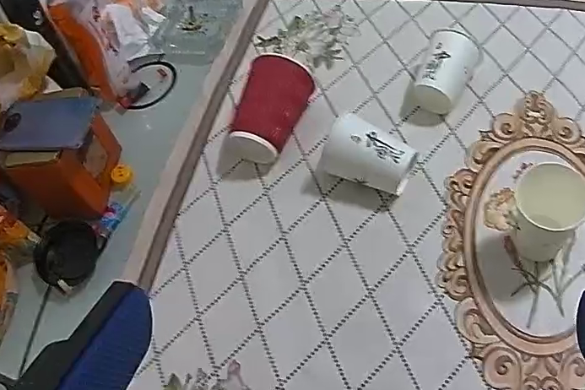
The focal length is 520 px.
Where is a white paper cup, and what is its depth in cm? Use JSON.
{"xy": [359, 153], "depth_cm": 53.2}
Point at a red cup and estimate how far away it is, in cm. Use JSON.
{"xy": [279, 89], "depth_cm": 59.5}
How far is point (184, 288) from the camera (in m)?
0.508
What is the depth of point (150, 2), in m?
0.791
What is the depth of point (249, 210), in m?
0.566
